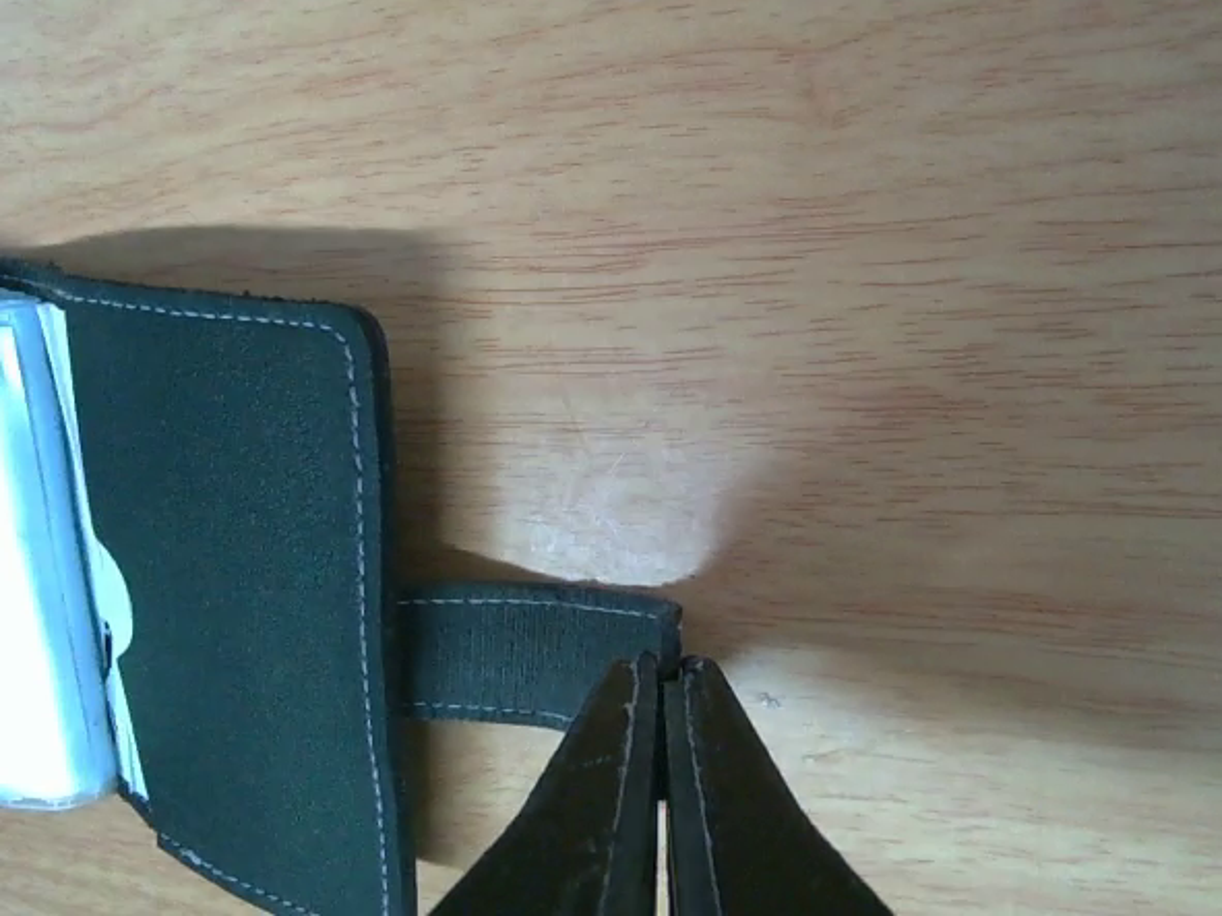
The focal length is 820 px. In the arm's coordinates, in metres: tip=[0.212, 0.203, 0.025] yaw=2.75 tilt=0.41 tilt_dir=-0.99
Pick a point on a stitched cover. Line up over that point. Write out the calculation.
Stitched cover: pixel (232, 414)
Going straight down, the gripper lands at: (699, 641)
Gap right in the image ≈ -0.064 m
Gap up in the image ≈ 0.030 m
Image right, in the arm's axes = (cos(yaw), sin(yaw)) = (cos(2.75), sin(2.75)) = (-0.924, 0.382)
Image up, in the arm's axes = (-sin(yaw), cos(yaw)) = (-0.382, -0.924)
Move = gap right × image right + gap up × image up = -0.064 × (-0.924, 0.382) + 0.030 × (-0.382, -0.924) = (0.048, -0.052) m
Goal = tip + move = (0.212, 0.203) + (0.048, -0.052) = (0.260, 0.151) m
Distance to move = √(0.048² + (-0.052)²) = 0.071 m
Lined up before moving (within 0.02 m)? 0.071 ≥ 0.02, so no
